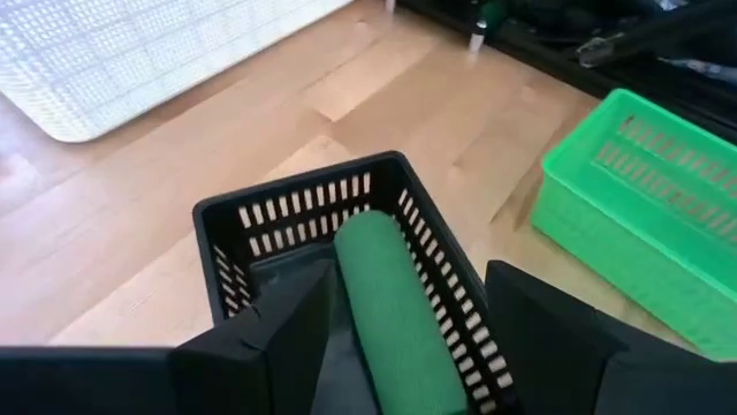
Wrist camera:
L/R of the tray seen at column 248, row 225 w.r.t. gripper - left
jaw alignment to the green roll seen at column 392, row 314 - left 0.0cm; down 5.5cm
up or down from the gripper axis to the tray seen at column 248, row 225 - down
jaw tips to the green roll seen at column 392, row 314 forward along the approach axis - 5.9cm
